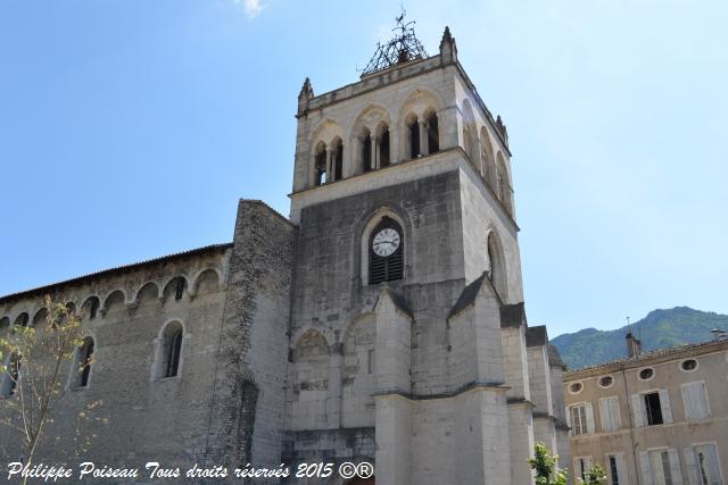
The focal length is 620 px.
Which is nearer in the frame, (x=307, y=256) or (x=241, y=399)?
(x=241, y=399)

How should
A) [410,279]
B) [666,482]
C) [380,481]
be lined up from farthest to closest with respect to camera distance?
[666,482]
[410,279]
[380,481]

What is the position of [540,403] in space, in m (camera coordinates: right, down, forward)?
(5.21, 4.76, 18.36)

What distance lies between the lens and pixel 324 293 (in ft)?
62.6

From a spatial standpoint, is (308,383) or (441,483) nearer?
(441,483)

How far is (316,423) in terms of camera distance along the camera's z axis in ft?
56.9

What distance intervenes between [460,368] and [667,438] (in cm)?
1369

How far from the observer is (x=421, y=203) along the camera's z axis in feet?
61.8

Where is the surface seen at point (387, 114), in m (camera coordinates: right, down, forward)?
(0.81, -4.46, 21.64)

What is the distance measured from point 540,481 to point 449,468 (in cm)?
335

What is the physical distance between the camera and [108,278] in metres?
20.5

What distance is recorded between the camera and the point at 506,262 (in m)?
21.5

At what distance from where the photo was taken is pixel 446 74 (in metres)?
20.8

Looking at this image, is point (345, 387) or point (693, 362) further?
point (693, 362)

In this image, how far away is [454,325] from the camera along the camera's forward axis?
16406 mm

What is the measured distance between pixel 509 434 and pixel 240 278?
833cm

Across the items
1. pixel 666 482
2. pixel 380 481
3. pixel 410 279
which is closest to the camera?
pixel 380 481

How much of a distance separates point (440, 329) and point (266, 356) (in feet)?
16.3

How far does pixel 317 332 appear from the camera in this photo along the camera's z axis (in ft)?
61.2

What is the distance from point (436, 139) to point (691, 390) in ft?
46.7

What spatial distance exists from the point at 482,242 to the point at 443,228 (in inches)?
79.2

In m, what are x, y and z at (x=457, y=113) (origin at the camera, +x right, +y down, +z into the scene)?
(3.03, -4.19, 20.14)

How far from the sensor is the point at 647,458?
24.9m
